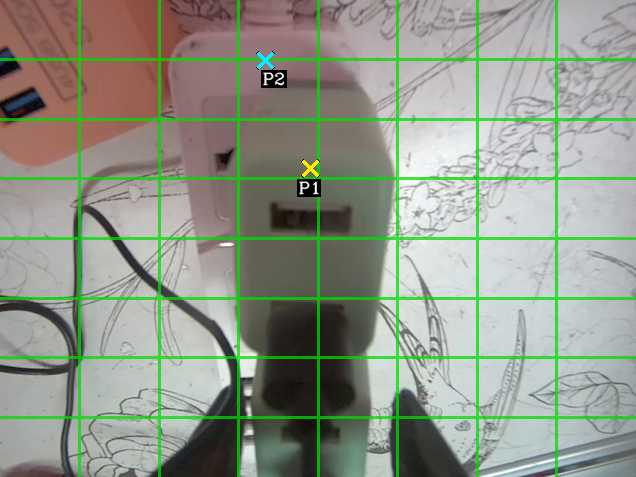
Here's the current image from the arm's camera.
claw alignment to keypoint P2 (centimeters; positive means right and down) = [-1.3, -7.3]
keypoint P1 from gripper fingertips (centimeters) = 6.7
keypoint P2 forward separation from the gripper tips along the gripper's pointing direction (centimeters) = 3.4
